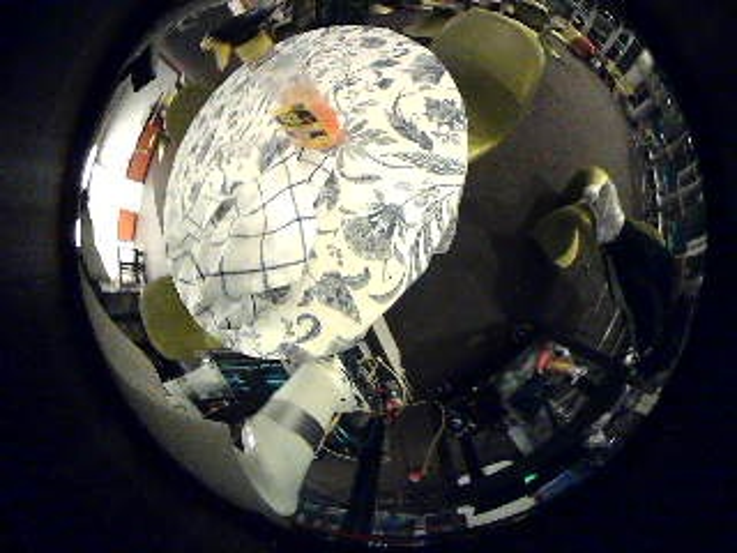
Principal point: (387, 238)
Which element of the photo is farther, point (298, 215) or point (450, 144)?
point (450, 144)

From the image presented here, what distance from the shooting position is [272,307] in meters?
0.233

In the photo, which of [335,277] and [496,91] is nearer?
[335,277]

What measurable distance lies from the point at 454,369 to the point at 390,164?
1.245 metres

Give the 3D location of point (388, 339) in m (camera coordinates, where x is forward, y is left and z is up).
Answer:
(0.823, 0.018, -0.581)

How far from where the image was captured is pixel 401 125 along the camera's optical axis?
0.257 metres

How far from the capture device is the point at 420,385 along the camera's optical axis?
2.854ft

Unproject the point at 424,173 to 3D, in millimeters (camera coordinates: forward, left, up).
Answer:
(245, -49, 81)

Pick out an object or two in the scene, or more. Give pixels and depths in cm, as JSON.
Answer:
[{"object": "round table", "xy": [404, 139], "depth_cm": 25.3}, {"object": "dark grid", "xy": [266, 231], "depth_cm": 21.0}]

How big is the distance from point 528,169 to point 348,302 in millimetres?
1404

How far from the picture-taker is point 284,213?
8.64 inches

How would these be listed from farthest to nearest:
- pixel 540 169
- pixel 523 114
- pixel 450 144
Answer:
1. pixel 540 169
2. pixel 523 114
3. pixel 450 144

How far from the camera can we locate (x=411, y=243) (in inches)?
9.21

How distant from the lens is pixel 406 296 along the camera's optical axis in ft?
3.188

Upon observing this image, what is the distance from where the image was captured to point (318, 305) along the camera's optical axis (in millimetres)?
230

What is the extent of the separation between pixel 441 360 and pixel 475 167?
1.252 m

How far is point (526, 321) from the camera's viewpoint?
89.5cm

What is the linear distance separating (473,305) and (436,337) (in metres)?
0.295
